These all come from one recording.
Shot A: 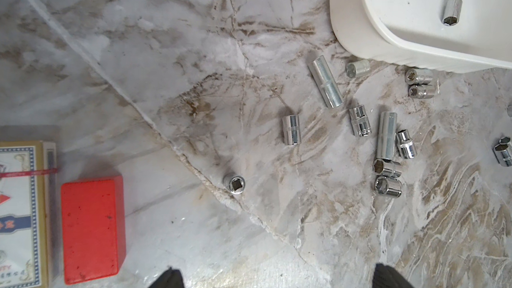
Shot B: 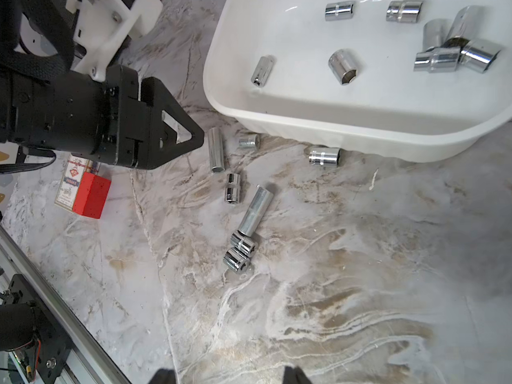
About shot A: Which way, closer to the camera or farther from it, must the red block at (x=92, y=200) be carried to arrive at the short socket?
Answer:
farther
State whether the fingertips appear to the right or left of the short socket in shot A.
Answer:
left
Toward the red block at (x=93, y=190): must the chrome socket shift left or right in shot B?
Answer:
left
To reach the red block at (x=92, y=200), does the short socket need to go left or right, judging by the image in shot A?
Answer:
left
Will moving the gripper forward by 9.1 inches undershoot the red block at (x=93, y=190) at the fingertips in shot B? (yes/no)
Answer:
yes
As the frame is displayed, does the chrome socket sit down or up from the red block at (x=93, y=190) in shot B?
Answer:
up
